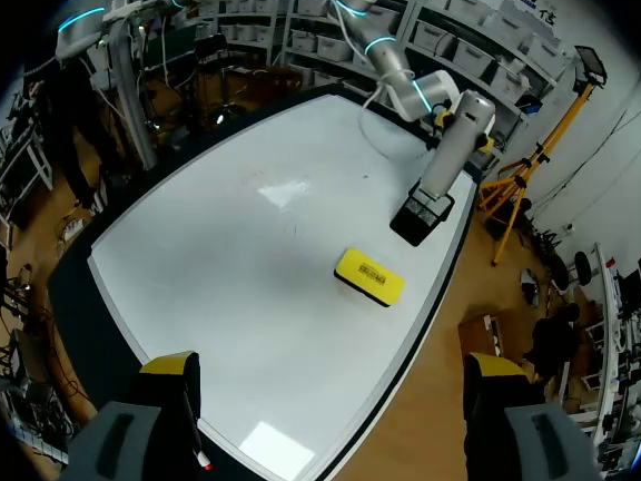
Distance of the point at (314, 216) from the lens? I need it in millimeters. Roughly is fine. 432 millimeters from the camera.
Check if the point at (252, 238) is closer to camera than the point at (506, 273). Yes.
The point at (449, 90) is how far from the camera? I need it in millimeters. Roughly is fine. It's 392 millimeters away.
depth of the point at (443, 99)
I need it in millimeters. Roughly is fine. Looks like 412 millimeters.
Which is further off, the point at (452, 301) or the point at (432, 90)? the point at (452, 301)
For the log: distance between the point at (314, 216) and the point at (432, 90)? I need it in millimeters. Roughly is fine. About 395 millimeters, straight-line.
